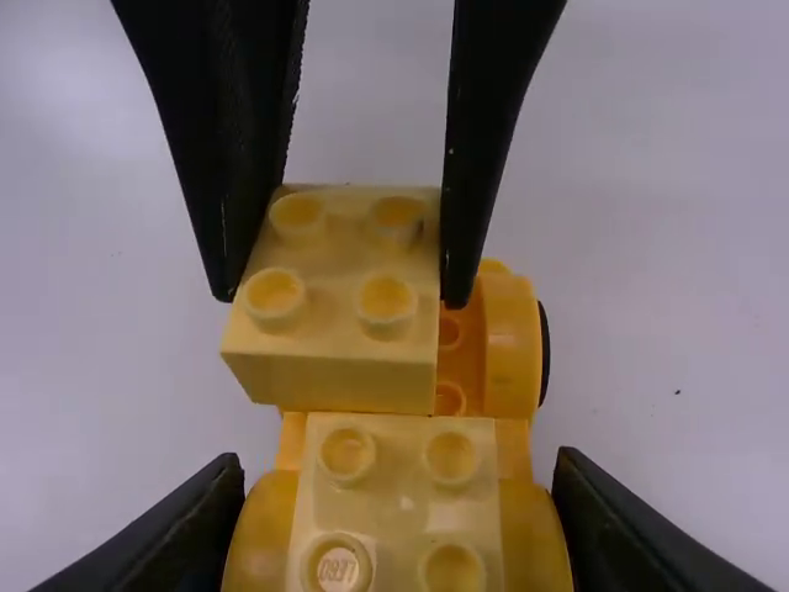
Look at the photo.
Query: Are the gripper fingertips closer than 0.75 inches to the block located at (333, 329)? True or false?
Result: False
